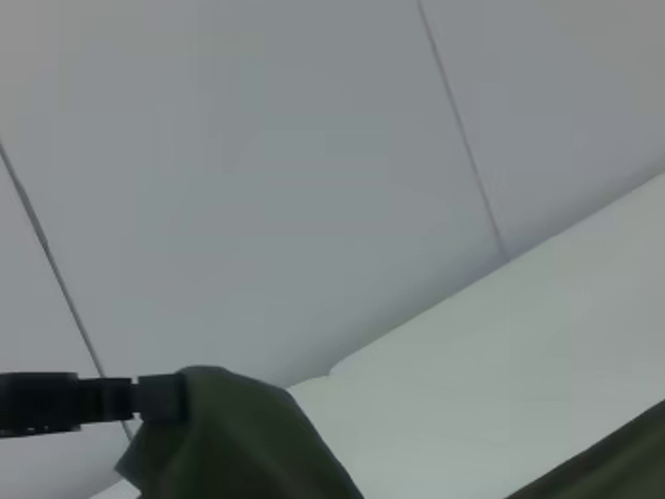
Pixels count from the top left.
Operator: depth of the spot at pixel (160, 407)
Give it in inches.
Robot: around 18.9 inches
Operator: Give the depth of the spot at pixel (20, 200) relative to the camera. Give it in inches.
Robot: around 32.9 inches
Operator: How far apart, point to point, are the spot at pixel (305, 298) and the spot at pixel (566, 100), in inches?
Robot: around 12.7 inches
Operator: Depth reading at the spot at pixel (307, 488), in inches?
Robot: around 19.7 inches
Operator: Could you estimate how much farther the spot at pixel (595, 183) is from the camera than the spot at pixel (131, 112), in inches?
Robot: around 9.1 inches
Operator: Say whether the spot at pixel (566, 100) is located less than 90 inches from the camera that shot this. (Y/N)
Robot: Y
